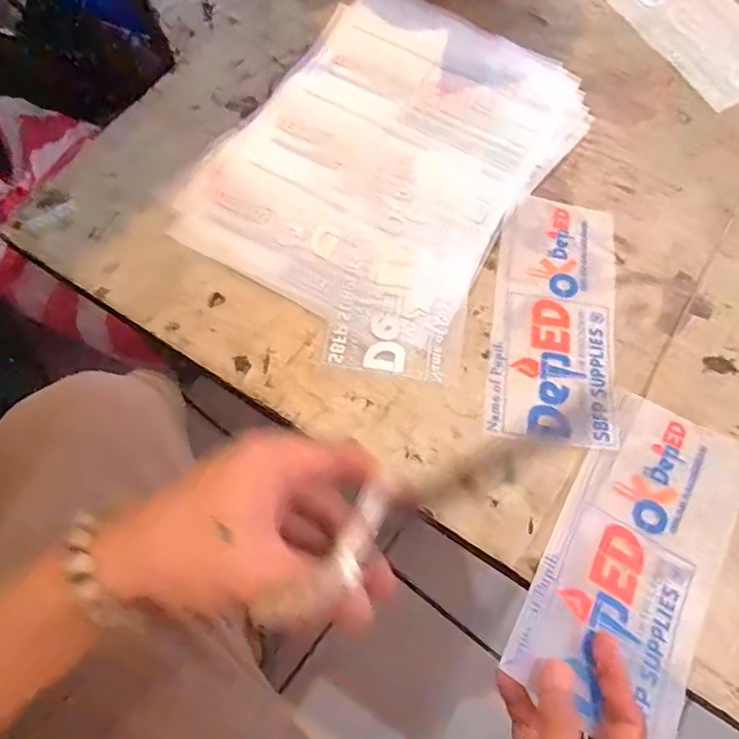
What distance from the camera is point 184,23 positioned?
0.652m

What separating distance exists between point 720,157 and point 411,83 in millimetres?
308

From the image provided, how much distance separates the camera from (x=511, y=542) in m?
0.404

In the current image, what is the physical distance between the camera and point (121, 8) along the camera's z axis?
1.144 m

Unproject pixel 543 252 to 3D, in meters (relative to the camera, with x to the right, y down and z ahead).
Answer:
(0.157, -0.106, 0.509)

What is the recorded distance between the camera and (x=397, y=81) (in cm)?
57.1

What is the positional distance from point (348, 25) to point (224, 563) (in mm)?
565

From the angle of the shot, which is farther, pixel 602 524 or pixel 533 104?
pixel 533 104

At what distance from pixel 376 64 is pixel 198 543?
50.9 cm

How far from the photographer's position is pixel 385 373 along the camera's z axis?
46.0 centimetres

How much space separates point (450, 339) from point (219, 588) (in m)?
0.277

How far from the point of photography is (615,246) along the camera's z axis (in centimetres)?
51.1

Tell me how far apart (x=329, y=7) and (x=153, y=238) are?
33.1cm

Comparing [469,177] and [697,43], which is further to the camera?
[697,43]

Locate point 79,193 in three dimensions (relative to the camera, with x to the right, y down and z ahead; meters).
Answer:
(-0.268, -0.163, 0.532)

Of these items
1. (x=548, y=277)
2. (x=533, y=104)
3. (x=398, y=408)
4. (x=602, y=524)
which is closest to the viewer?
(x=602, y=524)

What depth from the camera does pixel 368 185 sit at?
0.526m

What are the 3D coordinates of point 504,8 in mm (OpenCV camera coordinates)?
(148, -397, 614)

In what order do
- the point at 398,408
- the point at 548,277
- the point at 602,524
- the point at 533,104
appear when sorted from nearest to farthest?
the point at 602,524, the point at 398,408, the point at 548,277, the point at 533,104

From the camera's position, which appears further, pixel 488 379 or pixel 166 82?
pixel 166 82

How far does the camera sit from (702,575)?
1.292 ft

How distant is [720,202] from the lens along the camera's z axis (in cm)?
52.0

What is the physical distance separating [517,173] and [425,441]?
0.277 metres
